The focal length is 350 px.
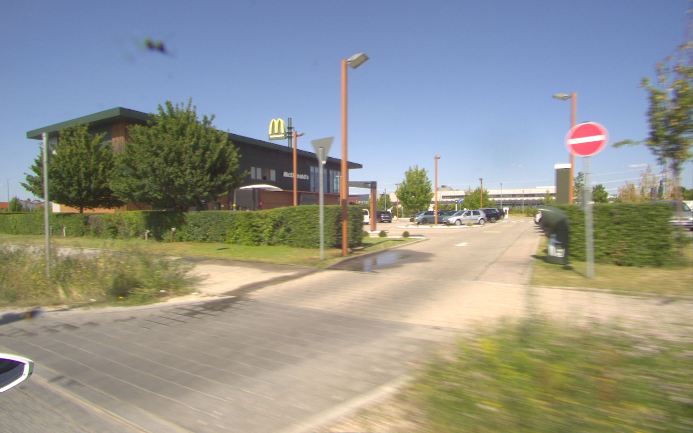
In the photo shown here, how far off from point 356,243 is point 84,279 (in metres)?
8.36

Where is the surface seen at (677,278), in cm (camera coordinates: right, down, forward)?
(629, 102, 674)

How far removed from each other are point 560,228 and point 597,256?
4.95ft

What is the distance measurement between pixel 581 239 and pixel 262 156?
128ft

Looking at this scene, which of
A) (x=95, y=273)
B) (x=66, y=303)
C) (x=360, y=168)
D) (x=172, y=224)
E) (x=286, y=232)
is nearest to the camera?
(x=66, y=303)

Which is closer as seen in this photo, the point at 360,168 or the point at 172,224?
the point at 172,224

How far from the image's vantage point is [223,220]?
15.6 metres

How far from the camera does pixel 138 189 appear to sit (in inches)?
595

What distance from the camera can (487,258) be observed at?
10.2 metres

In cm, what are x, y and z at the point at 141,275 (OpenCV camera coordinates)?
(-415, 101, 716)

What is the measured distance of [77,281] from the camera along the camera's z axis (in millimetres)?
6996

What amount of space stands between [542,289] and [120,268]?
8015mm

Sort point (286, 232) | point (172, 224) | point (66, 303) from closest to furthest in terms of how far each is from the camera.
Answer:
point (66, 303)
point (286, 232)
point (172, 224)

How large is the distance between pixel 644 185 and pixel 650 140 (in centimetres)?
7935

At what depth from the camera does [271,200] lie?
44948 millimetres

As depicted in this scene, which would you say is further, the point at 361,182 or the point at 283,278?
the point at 361,182

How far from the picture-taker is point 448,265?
9.11m

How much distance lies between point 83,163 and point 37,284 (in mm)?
18173

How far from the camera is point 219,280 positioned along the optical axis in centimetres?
771

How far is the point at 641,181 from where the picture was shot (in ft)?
229

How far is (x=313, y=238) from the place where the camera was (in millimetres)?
12827

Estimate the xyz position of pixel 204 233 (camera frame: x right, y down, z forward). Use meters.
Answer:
(-6.47, 0.44, 16.05)

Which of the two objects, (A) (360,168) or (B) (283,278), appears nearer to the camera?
(B) (283,278)
